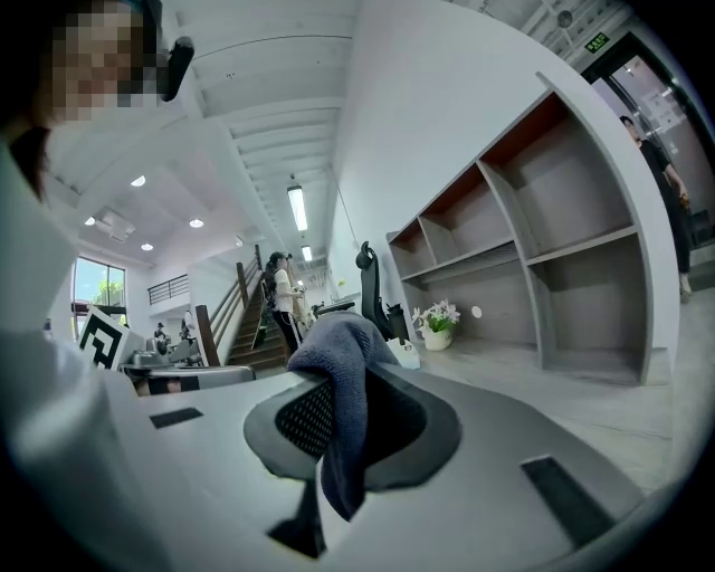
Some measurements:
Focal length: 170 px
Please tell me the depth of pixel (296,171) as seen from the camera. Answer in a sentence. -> As far as I can tell, pixel (296,171) is 2.03 m from the camera.
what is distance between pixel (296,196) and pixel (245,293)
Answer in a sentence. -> Measured point to point, pixel (296,196) and pixel (245,293) are 3.01 m apart.
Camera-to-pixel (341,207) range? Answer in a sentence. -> Seen from the camera, pixel (341,207) lies at a depth of 2.14 m.
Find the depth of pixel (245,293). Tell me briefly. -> The distance between the lens and pixel (245,293) is 3.79 m.
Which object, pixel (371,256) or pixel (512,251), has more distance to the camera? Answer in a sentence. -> Between pixel (371,256) and pixel (512,251), the object deeper in the scene is pixel (371,256).
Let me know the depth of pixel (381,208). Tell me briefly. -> The photo places pixel (381,208) at a depth of 1.15 m.
